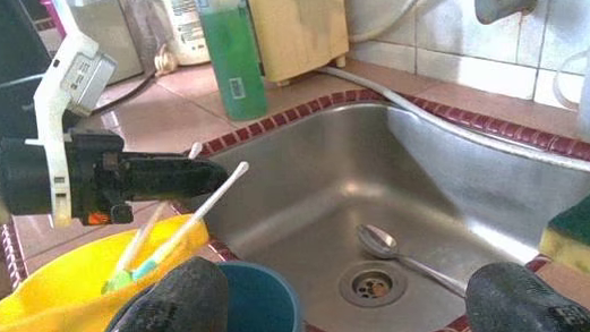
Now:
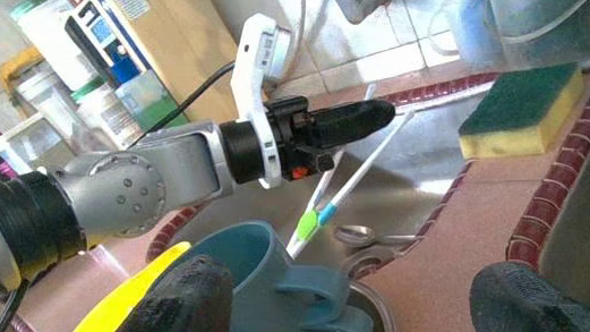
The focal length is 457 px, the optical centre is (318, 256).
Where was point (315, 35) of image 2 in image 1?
[430, 7]
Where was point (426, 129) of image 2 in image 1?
[500, 170]
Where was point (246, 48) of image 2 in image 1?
moved
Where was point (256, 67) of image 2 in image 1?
moved
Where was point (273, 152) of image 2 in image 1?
moved
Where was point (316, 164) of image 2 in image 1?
moved
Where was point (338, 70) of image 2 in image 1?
[436, 56]
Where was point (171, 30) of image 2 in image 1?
out of view
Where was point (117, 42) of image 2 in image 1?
out of view
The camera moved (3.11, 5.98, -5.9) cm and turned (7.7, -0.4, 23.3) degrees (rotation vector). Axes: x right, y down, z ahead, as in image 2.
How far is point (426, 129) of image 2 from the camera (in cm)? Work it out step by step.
Same point in image 1: (500, 170)
Lens distortion: small
Corrected for the turn = (500, 170) rotated by (-7.7, 0.4, -23.3) degrees = (463, 167)
Parallax in y = 167 - 129 = 38 px
Pixels from centre = 167 - 256 = -89 px
Depth = (focal length * move down - pixels from centre * move ahead) / parallax = (457 * 5.98 - (-89) * (-5.9)) / 38 = (2732.86 - 525.1) / 38 = 2207.76 / 38 = 58.1 cm
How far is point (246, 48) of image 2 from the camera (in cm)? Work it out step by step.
Same point in image 1: it moved, so can't triangulate
Estimated depth ≈ 32.0 cm
